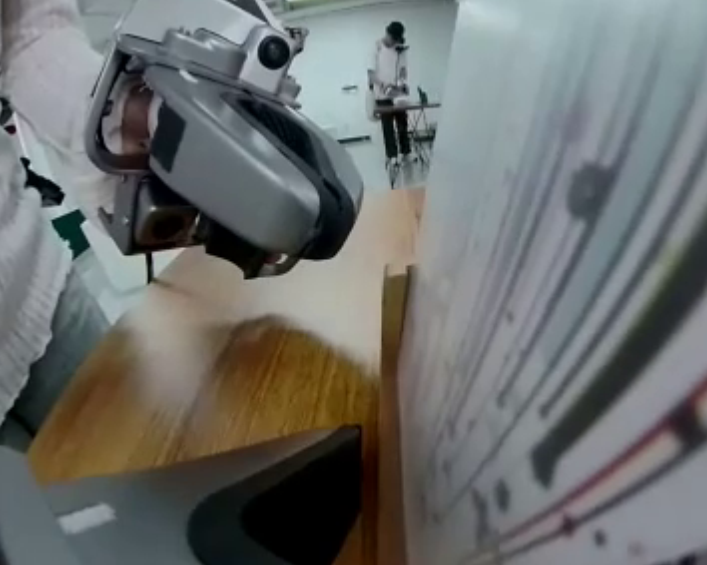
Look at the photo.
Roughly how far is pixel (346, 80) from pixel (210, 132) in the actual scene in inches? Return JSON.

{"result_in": 205.9}

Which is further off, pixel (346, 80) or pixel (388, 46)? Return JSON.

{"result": "pixel (346, 80)"}

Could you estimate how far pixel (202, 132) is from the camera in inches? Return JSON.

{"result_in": 3.7}

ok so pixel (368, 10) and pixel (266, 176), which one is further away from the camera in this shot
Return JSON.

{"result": "pixel (368, 10)"}

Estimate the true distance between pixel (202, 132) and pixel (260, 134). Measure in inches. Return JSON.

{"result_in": 0.8}

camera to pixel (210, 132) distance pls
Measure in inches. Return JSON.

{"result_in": 3.7}

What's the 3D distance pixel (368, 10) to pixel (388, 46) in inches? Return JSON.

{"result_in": 87.4}

